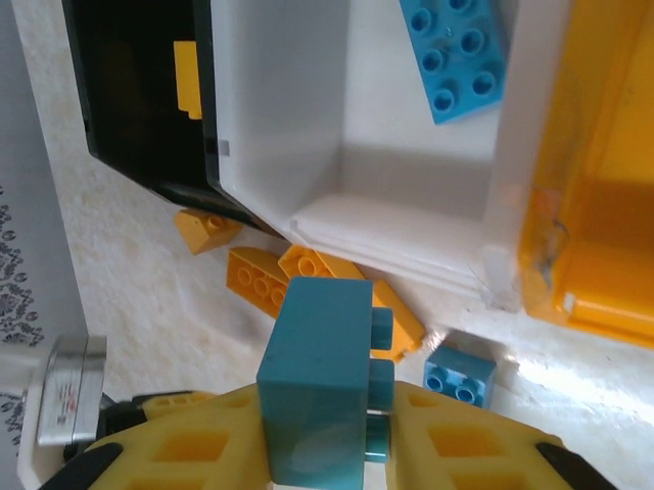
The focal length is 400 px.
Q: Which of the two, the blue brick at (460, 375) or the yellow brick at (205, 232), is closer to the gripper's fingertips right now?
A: blue brick
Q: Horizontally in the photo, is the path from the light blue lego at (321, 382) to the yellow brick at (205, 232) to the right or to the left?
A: left
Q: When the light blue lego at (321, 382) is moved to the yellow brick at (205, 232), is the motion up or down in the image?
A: up
